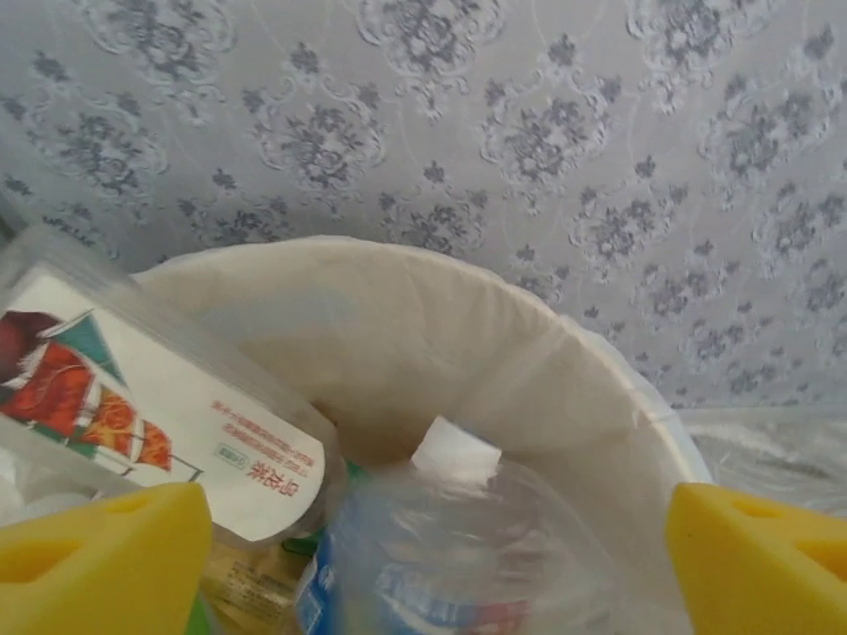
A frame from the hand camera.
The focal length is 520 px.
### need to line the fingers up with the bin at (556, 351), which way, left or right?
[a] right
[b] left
[a]

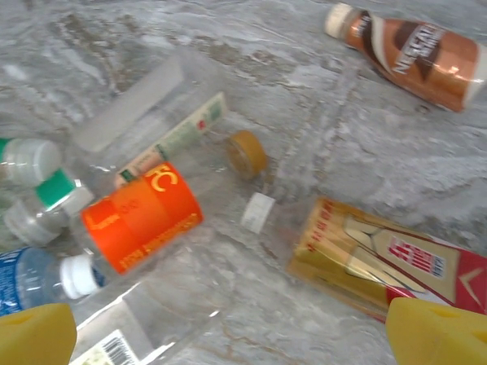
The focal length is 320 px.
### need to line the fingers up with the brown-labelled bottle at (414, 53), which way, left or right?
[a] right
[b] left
[a]

